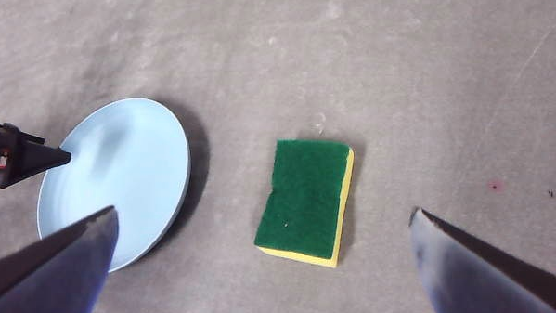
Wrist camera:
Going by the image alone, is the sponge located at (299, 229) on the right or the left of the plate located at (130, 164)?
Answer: right
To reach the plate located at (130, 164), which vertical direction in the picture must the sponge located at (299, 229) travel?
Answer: up
